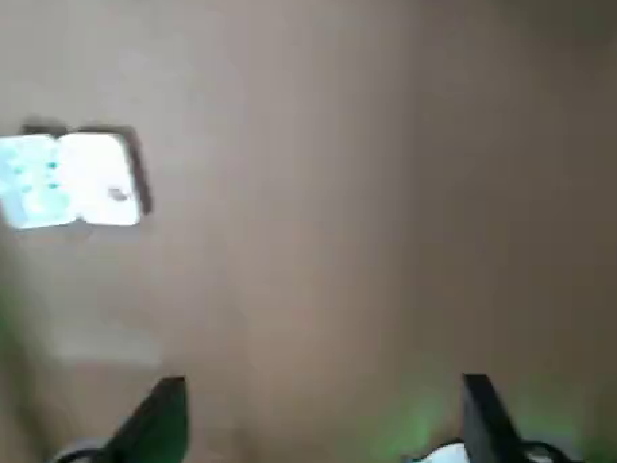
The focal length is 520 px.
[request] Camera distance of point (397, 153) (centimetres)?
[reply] Around 52.2cm.
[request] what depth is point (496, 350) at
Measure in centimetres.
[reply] The depth is 61.3cm.
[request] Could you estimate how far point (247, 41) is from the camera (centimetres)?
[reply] Roughly 50.5cm.
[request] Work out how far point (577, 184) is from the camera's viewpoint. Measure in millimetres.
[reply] It's roughly 490mm from the lens.
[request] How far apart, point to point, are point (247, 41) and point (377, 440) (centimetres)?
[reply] I'd say 55.3cm.
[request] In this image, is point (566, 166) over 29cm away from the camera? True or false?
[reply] True
